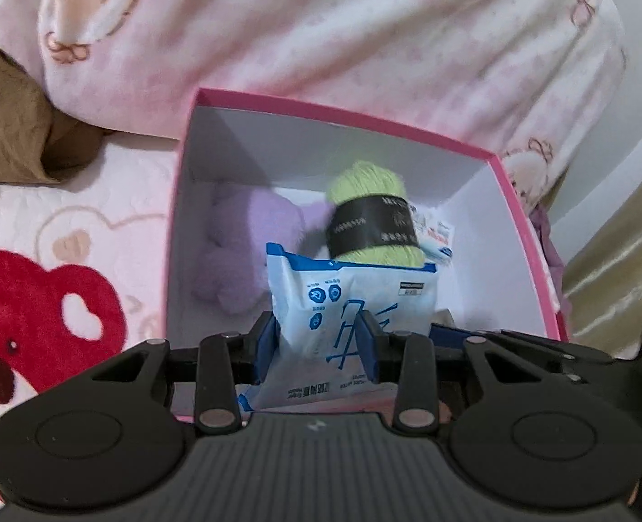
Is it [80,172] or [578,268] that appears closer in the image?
[80,172]

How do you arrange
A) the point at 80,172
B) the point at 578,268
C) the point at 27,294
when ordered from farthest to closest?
the point at 578,268 > the point at 80,172 > the point at 27,294

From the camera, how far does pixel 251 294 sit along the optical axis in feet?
0.788

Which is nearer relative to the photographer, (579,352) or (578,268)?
(579,352)

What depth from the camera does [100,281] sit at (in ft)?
0.728

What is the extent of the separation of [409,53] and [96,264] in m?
0.309

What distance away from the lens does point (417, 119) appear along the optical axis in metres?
0.289

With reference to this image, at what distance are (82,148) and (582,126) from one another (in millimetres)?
547

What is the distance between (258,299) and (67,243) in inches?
6.55

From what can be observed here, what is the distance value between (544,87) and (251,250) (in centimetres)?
33.4

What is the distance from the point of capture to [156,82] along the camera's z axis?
0.690 feet

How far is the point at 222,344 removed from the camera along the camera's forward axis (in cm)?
9.7

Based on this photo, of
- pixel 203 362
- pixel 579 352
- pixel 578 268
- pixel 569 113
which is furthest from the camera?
pixel 578 268

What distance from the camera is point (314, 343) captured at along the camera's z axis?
0.147m

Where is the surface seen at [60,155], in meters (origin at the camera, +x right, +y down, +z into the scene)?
(-0.237, -0.092, 0.231)

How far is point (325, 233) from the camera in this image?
0.878 ft

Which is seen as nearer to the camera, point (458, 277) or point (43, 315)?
point (43, 315)

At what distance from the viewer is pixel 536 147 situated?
0.312 meters

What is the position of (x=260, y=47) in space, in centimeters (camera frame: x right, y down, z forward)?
(-4.6, -16.2, 22.0)

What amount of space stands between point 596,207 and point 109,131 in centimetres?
103.1

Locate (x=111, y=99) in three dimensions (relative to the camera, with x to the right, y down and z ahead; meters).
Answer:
(-0.163, -0.124, 0.207)

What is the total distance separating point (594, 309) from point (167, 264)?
2.578ft

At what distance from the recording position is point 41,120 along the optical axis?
18.4 cm
